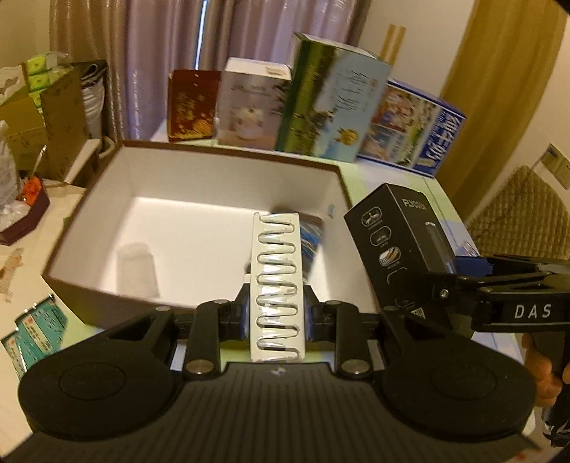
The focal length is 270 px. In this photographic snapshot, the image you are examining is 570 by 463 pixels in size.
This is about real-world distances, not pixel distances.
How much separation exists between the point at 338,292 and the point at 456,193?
0.89 m

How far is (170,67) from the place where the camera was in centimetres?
115.8

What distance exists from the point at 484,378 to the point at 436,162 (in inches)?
30.65

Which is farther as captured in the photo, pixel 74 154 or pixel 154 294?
pixel 74 154

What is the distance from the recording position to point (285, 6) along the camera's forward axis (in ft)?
3.19

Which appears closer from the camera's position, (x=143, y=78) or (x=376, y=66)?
(x=376, y=66)

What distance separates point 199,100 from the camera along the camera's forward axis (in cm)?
49.9

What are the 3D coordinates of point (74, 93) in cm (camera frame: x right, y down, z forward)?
(-85.9, -55.9, 76.1)

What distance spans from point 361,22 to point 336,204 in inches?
50.63

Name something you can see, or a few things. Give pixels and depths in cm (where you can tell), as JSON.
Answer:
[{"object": "striped cloth roll", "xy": [312, 239], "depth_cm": 41.3}, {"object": "clear cup", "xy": [137, 265]}, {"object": "open brown box", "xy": [107, 303], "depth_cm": 20.2}]

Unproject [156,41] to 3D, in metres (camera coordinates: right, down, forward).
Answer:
(-0.641, -0.967, 1.027)

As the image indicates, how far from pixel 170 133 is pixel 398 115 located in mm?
543

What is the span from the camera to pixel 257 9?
983 millimetres

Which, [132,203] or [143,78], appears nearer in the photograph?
[132,203]

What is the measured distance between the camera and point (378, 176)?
637mm

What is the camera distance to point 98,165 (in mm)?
1135

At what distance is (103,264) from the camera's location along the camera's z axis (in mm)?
319

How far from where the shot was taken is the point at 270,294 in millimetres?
134
